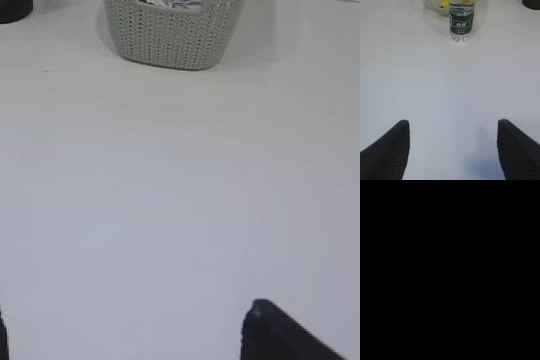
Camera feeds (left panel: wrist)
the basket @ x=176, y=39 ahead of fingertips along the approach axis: 16.9 inches
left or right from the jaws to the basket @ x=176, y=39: right
